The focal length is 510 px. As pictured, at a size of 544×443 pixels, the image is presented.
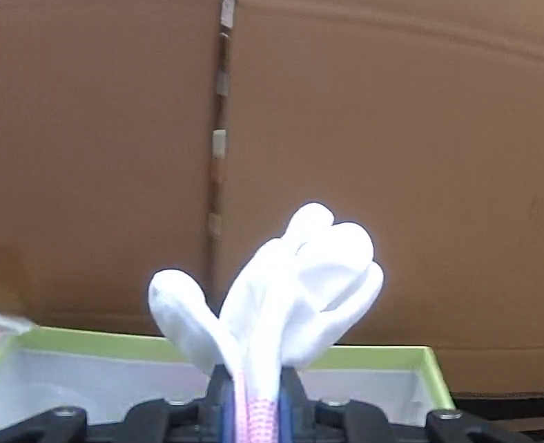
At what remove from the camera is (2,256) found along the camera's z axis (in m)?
0.292

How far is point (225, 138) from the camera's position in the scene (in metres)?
0.282

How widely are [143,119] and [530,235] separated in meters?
0.266

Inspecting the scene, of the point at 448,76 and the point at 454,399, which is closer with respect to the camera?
the point at 448,76

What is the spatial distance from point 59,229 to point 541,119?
12.32 inches

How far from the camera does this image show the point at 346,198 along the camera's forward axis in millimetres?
301

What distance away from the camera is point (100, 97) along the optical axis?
0.266 m

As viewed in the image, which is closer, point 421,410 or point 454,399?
point 421,410

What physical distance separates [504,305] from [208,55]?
0.269 metres

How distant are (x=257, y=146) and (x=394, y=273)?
123 millimetres

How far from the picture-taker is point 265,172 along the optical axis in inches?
11.45

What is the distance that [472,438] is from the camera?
77mm

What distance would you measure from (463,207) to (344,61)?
0.398 feet

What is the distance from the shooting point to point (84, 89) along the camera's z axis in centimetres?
26.3

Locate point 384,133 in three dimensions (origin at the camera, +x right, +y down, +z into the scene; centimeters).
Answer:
(6.6, -5.2, 28.8)

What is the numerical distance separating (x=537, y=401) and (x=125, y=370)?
1.158ft

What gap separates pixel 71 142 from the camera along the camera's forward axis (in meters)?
0.273

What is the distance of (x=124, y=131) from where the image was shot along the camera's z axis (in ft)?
0.903

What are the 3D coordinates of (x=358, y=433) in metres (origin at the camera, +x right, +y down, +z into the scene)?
(0.015, 0.036, 0.081)

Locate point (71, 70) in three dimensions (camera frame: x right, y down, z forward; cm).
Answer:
(-11.1, -8.6, 25.8)

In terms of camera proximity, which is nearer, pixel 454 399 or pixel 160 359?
pixel 160 359
